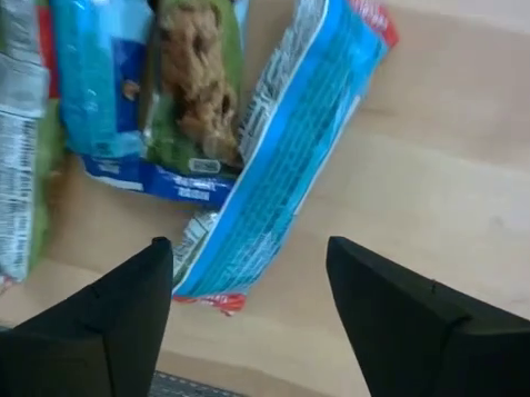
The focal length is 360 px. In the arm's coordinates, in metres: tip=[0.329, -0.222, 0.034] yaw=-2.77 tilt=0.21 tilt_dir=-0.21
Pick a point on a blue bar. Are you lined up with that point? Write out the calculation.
Blue bar: at (278, 164)
Spot straight below the gripper: (264, 233)
Error right in the picture ≈ 0.003 m
Error up in the picture ≈ 0.025 m
Picture right, in the arm's axes = (cos(yaw), sin(yaw)) = (cos(-2.77), sin(-2.77)) = (-0.932, -0.363)
Picture up, in the arm's axes = (-sin(yaw), cos(yaw)) = (0.363, -0.932)
Move = error right * picture right + error up * picture up = 0.003 * (-0.932, -0.363) + 0.025 * (0.363, -0.932) = (0.006, -0.024) m
New position = tip + move = (0.329, -0.222) + (0.006, -0.024) = (0.335, -0.246) m
Distance to move = sqrt(0.006^2 + (-0.024)^2) = 0.025 m
Lined up (within 0.02 m)? 0.025 >= 0.02, so no
